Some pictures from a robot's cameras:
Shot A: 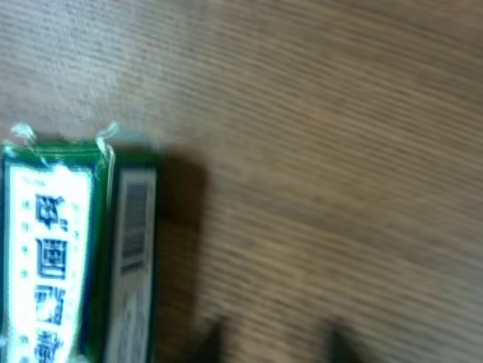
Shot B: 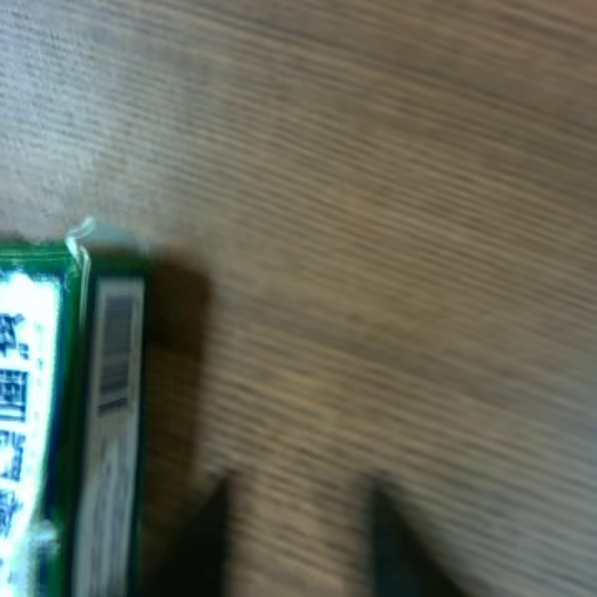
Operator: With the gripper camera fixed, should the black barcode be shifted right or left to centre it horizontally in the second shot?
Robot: Right
